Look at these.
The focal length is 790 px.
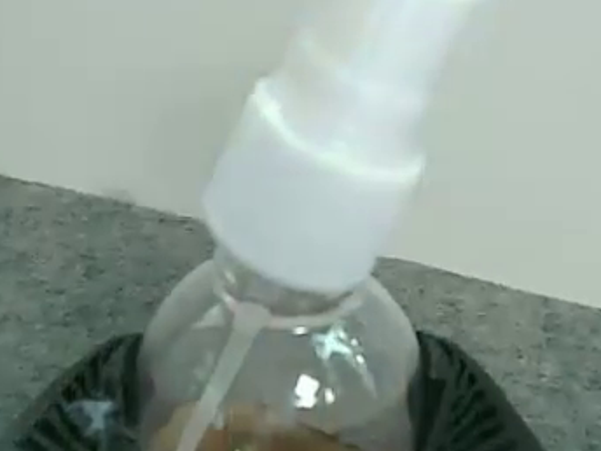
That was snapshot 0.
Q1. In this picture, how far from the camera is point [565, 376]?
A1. The distance from the camera to point [565, 376] comes out to 0.23 m.

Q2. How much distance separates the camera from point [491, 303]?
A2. Point [491, 303] has a depth from the camera of 0.25 m.

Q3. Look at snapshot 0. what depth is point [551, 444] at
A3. Point [551, 444] has a depth from the camera of 0.21 m.

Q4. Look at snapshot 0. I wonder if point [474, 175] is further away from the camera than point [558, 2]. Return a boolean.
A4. true

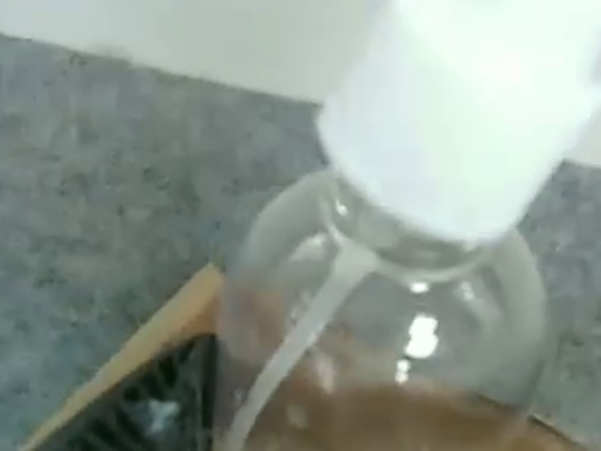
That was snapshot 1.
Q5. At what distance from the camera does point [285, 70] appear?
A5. In camera coordinates, point [285, 70] has a depth of 0.25 m.

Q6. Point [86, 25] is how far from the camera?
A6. The distance from the camera to point [86, 25] is 0.26 m.

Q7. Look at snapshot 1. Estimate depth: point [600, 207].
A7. Judging by eye, point [600, 207] is 0.23 m from the camera.

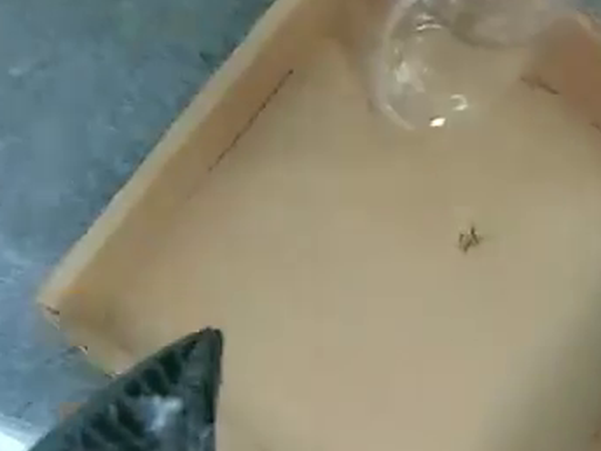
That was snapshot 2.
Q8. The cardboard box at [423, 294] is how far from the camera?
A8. In camera coordinates, the cardboard box at [423, 294] has a depth of 0.24 m.

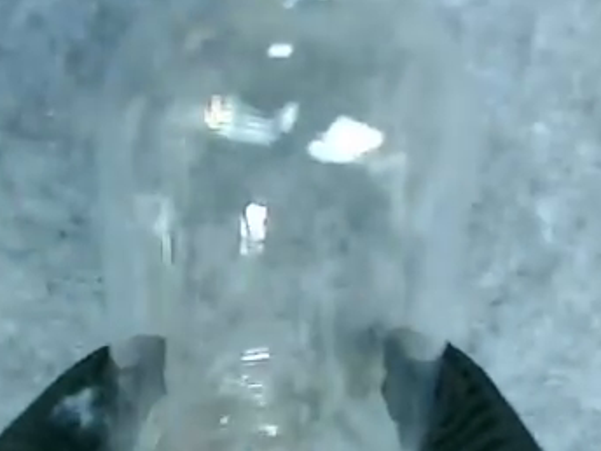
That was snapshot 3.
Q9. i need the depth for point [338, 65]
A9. The distance between the lens and point [338, 65] is 0.10 m.

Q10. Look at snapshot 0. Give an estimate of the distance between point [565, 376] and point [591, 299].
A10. The distance of point [565, 376] from point [591, 299] is about 0.04 m.

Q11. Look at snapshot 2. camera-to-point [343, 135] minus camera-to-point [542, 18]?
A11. Relative to the camera, point [343, 135] is deeper than point [542, 18] by 0.08 m.

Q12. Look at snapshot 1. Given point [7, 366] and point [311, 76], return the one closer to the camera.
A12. Checking point [7, 366] against point [311, 76], the one with less depth is point [7, 366].

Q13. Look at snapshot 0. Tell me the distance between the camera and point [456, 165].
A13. The distance between the lens and point [456, 165] is 0.24 m.

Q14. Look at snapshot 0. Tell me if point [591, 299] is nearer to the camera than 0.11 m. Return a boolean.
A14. false

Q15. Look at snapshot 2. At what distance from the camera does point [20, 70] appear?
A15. Seen from the camera, point [20, 70] lies at a depth of 0.25 m.

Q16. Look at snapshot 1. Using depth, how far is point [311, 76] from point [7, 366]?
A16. In the real scene, point [311, 76] and point [7, 366] are separated by 0.13 m, point to point.

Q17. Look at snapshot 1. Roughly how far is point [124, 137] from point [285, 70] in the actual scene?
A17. The real-world distance between point [124, 137] and point [285, 70] is approximately 0.05 m.

